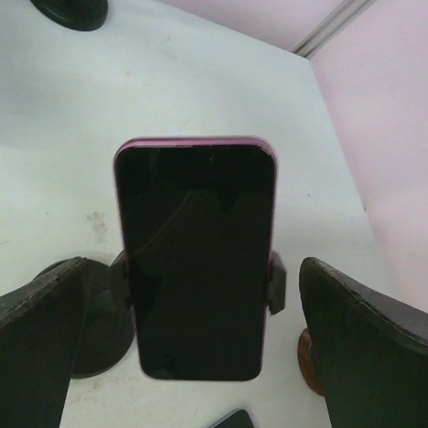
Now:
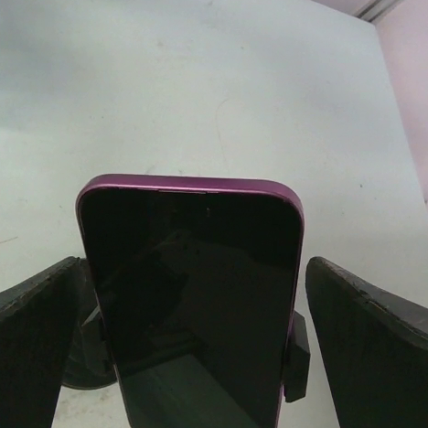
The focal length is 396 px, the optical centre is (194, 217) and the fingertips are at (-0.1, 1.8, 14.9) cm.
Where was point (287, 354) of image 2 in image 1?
[270, 274]
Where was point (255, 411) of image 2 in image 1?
[248, 333]
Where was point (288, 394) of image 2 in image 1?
[273, 306]
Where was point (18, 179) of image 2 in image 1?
[7, 189]
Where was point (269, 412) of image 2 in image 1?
[257, 333]
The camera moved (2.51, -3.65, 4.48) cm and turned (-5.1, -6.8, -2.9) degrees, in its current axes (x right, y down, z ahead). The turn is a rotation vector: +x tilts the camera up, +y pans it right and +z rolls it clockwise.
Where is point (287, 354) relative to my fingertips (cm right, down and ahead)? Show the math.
Match in image 1: (270, 274)
Lens distortion: small
With the camera's turn undone = (270, 274) rotated by (5.1, 6.8, 2.9) degrees = (317, 245)
Parallax in y = 245 - 354 = -109 px
Pixels from centre = 245 - 217 = 28 px
Depth = (focal length * move down - pixels from centre * move ahead) / parallax = (396 * (-3.65) - 28 * 4.48) / (-109) = (-1445.4 - 125.44) / (-109) = -1570.84 / (-109) = 14.4 cm
Right of the camera = (x - centre x) * depth / focal length = (287 - 194) * 14.4 / 396 = 3.4 cm
Down from the camera = (y - centre y) * depth / focal length = (354 - 217) * 14.4 / 396 = 5.0 cm
From the fingertips = (right, down, depth) - fingertips = (3.4, 5.0, 14.4) - (-0.1, 1.8, 14.9) = (3.5, 3.2, -0.5) cm
Would the fingertips close on that exact spot? maybe
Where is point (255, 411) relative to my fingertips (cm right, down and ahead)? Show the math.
Match in image 1: (248, 333)
Lens distortion: small
With the camera's turn undone = (248, 333) rotated by (5.1, 6.8, 2.9) degrees = (290, 301)
Parallax in y = 301 - 411 = -110 px
Pixels from centre = 301 - 217 = 84 px
Depth = (focal length * move down - pixels from centre * move ahead) / parallax = (396 * (-3.65) - 84 * 4.48) / (-110) = (-1445.4 - 376.32) / (-110) = -1821.72 / (-110) = 16.6 cm
Right of the camera = (x - centre x) * depth / focal length = (255 - 194) * 16.6 / 396 = 2.6 cm
Down from the camera = (y - centre y) * depth / focal length = (411 - 217) * 16.6 / 396 = 8.1 cm
From the fingertips = (right, down, depth) - fingertips = (2.6, 8.1, 16.6) - (-0.1, 1.8, 14.9) = (2.7, 6.3, 1.7) cm
Would the fingertips close on that exact spot? no
